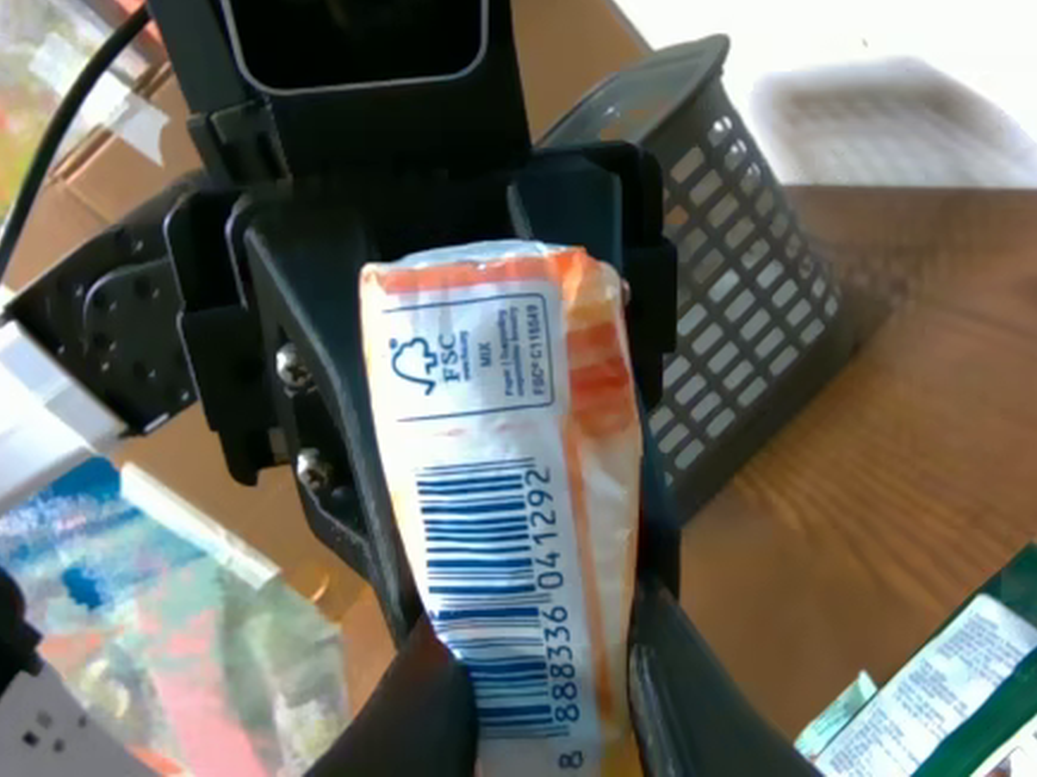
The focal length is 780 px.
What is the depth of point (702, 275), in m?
0.579
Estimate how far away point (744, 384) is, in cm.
62.3
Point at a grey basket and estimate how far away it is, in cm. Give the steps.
Position in the image: (768, 339)
Edges: (634, 68), (770, 435)
Apparent size = √((770 - 634)² + (435 - 68)²) = 391 px
True size ≈ 33.6 cm
Depth = focal length · true size / apparent size = 780 · 33.6 / 391 = 67.0 cm
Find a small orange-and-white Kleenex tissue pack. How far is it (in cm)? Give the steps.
Position in the image: (504, 396)
Edges: (401, 528), (637, 498)
Apparent size = √((637 - 401)² + (528 - 498)²) = 238 px
True size ≈ 2.3 cm
Depth = focal length · true size / apparent size = 780 · 2.3 / 238 = 7.5 cm
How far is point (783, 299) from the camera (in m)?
0.611
